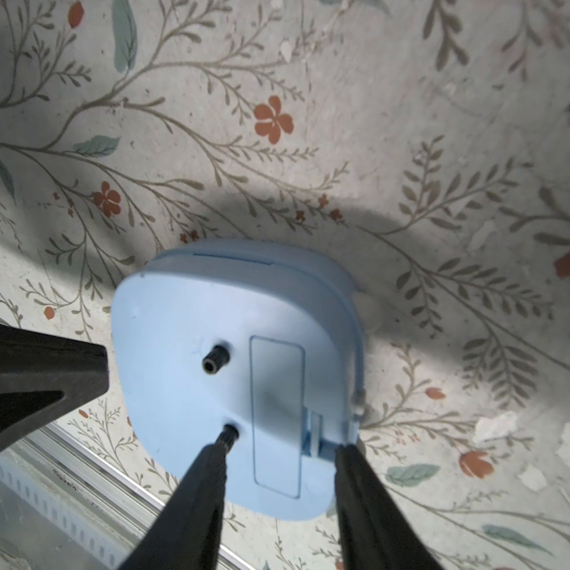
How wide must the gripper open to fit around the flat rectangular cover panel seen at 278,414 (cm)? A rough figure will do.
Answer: About 2 cm.
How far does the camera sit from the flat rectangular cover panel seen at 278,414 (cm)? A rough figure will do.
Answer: About 11 cm.
